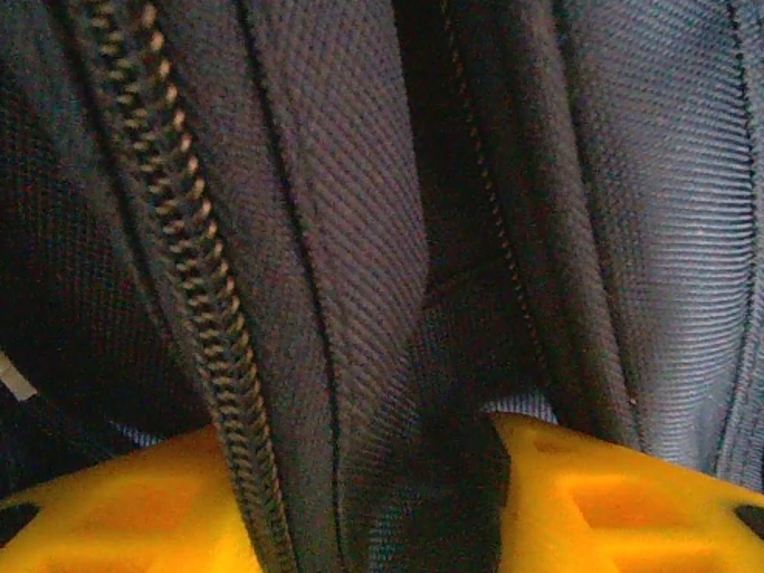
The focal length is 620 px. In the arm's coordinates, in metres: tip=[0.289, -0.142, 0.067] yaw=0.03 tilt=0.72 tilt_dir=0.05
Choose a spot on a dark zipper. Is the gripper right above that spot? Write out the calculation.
Dark zipper: at (110, 16)
Spot straight below the gripper: (384, 440)
Error right in the picture ≈ -0.029 m
Error up in the picture ≈ 0.065 m
Picture right, in the arm's axes = (cos(yaw), sin(yaw)) = (cos(0.03), sin(0.03)) = (1.000, 0.030)
Picture up, in the arm's axes = (-sin(yaw), cos(yaw)) = (-0.030, 1.000)
Move = error right * picture right + error up * picture up = -0.029 * (1.000, 0.030) + 0.065 * (-0.030, 1.000) = (-0.031, 0.064) m
New position = tip + move = (0.289, -0.142) + (-0.031, 0.064) = (0.258, -0.078) m
Distance to move = sqrt((-0.031)^2 + 0.064^2) = 0.071 m
Lined up (within 0.02 m)? 0.071 >= 0.02, so no
